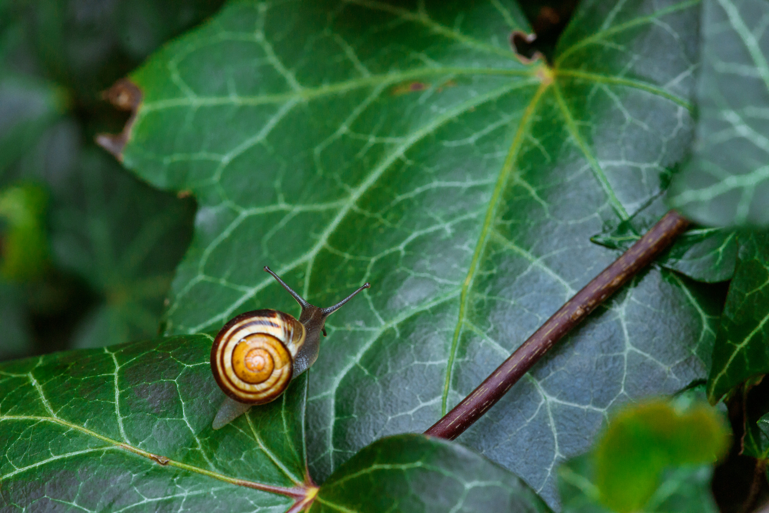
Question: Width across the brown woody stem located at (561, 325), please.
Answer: Maybe 0.4cm.

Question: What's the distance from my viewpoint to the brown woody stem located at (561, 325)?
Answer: Looks like 16.4cm.

